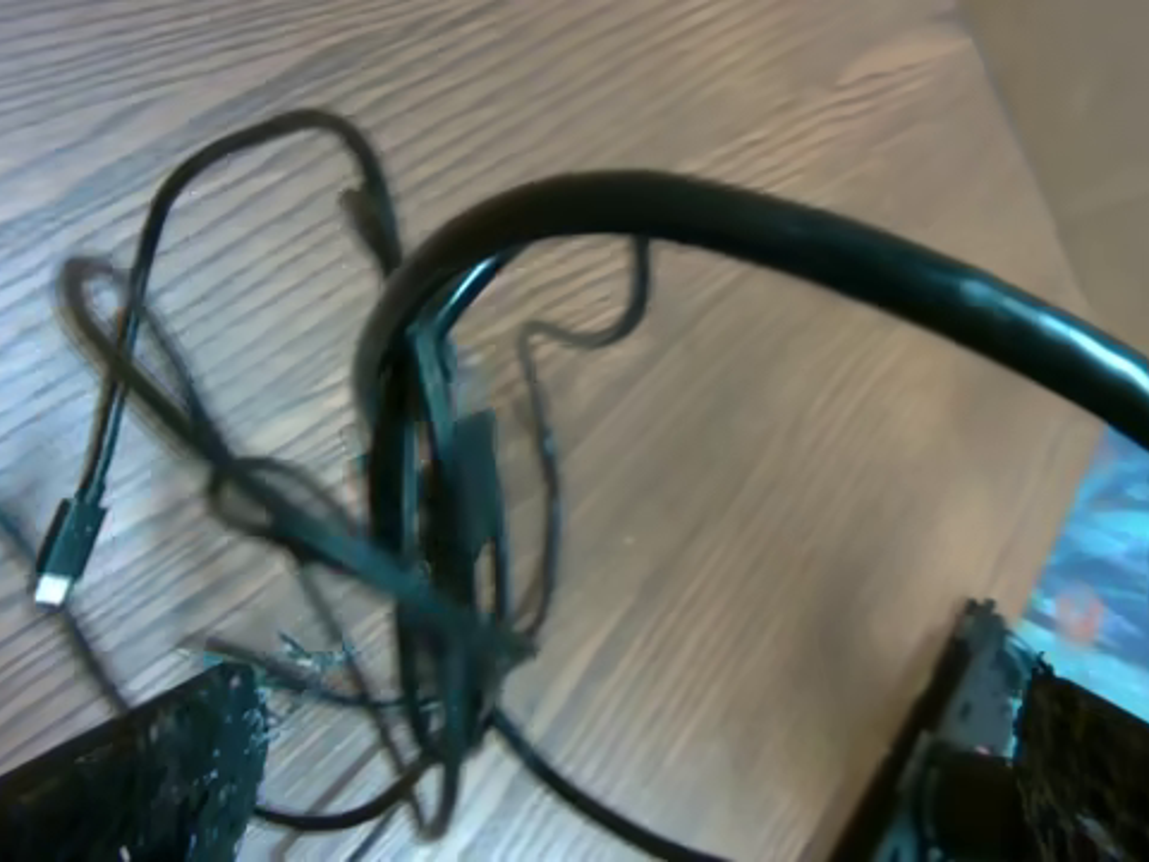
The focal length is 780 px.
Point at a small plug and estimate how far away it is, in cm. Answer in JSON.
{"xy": [70, 535], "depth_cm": 25.0}
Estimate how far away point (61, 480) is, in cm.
25.2
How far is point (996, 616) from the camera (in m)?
0.56
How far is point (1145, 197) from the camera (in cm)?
71.7
